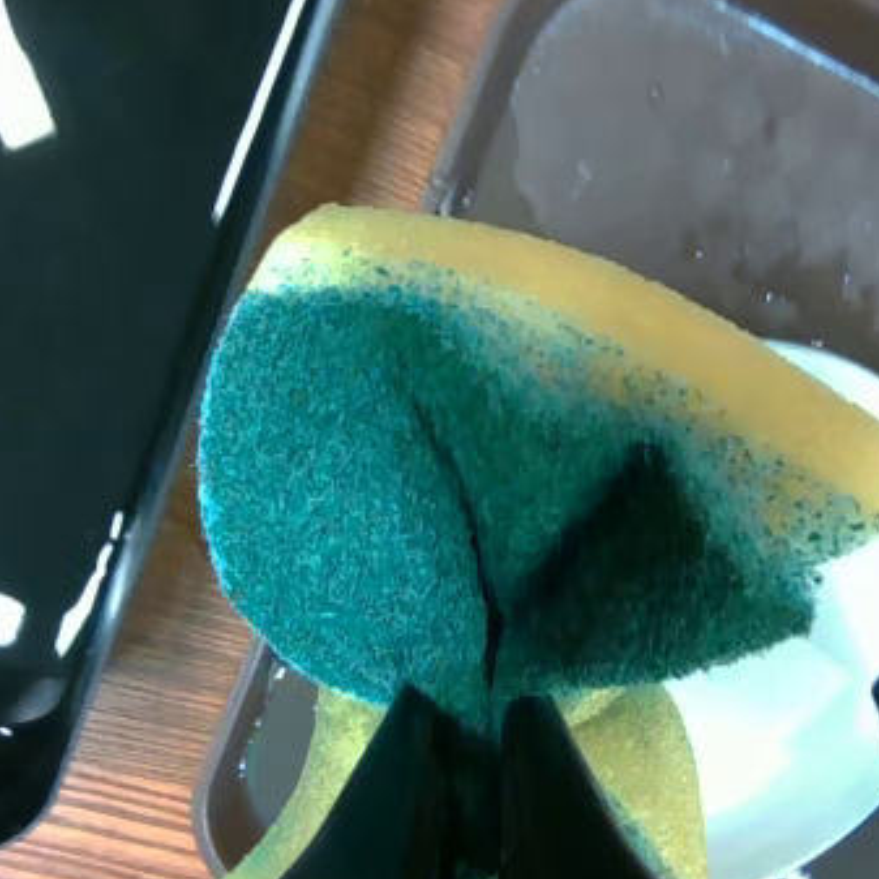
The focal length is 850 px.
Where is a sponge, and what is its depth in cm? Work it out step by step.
Position in the image: (538, 486)
Edges: (201, 406), (823, 562)
Size in the image = sqrt((823 - 201)^2 + (562 - 406)^2) = 641 px
True size: about 6.6 cm
Depth = focal length * true size / size in the image = 850 * 6.6 / 641 = 8.8 cm
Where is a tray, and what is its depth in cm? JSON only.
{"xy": [734, 129], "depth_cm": 21.9}
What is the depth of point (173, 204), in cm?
19.9
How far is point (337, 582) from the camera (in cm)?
9.6
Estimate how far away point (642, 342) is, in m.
0.077
